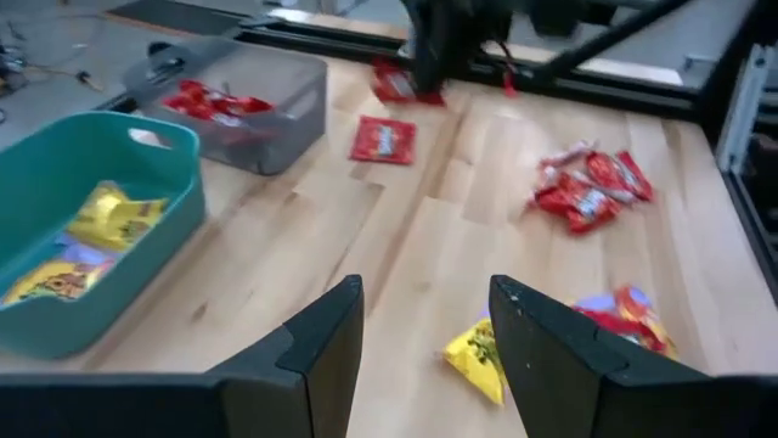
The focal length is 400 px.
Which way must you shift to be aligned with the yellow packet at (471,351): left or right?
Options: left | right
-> right
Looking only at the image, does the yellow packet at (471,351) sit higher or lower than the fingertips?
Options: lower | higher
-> lower
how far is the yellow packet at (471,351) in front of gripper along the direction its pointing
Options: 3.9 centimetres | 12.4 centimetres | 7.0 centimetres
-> 12.4 centimetres
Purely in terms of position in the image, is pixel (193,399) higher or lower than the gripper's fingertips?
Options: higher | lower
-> lower
